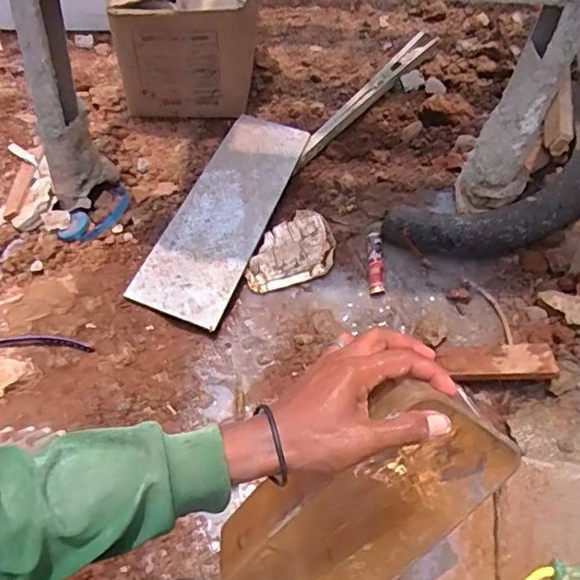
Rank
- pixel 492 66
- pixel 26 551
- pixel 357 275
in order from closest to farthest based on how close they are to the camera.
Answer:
pixel 26 551 → pixel 357 275 → pixel 492 66

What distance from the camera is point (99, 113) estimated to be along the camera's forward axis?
1.04 meters

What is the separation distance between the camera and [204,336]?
801 mm

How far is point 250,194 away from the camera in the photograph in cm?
91.6

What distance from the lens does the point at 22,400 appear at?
71.4cm

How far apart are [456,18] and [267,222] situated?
0.75 m

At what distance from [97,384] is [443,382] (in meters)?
0.50

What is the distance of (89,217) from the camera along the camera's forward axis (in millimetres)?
871

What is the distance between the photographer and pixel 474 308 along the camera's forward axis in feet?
2.74

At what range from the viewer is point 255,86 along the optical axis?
1105mm

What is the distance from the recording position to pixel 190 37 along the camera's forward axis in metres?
0.89

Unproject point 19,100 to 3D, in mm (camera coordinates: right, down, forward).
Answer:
(-530, -372, 1045)

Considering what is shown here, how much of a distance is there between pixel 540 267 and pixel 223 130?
1.988 feet

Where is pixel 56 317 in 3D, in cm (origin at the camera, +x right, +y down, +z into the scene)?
(-34.5, 4.1, 80.2)

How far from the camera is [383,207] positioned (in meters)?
0.92

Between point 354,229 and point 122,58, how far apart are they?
49.6 cm

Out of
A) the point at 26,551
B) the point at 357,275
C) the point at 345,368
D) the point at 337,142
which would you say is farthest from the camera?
the point at 337,142

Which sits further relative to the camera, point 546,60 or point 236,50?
point 236,50

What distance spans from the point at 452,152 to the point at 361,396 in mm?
720

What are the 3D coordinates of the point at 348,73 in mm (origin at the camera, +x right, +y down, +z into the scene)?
(123, -457, 1149)

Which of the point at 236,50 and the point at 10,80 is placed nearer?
the point at 236,50

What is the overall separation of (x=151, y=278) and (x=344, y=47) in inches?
27.90

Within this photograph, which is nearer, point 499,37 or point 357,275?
point 357,275
